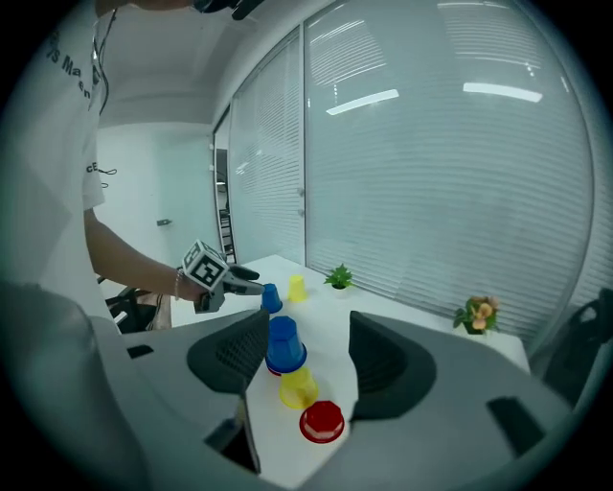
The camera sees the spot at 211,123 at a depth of 1650 millimeters.
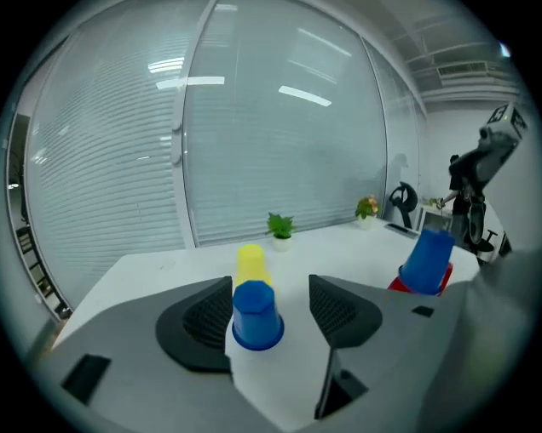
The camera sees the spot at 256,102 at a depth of 330 millimeters.
